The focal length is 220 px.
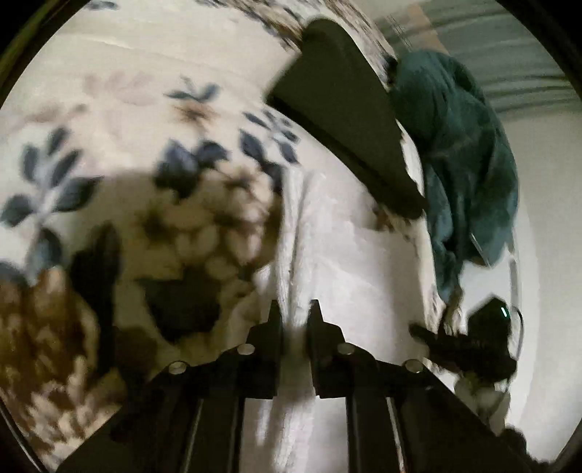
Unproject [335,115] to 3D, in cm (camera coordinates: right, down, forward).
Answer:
(5.5, -16.9, 25.3)

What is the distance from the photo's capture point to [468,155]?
498 millimetres

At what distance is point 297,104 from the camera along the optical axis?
218 mm

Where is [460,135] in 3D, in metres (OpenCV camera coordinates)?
(0.499, -0.327, 0.466)

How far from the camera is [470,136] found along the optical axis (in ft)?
1.570

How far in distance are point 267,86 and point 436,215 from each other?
53.6 centimetres

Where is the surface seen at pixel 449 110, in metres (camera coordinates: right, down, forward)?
(0.444, -0.383, 0.429)

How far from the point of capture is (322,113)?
23.9 cm

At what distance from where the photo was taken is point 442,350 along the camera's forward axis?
0.206m

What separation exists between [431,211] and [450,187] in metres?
0.117

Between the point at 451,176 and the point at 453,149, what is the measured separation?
8.1 centimetres

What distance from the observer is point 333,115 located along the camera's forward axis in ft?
0.823

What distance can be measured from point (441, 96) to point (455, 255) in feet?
1.639

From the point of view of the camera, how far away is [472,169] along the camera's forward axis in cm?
52.2

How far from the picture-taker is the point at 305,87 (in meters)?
0.227

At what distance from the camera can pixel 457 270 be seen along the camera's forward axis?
24.20 inches
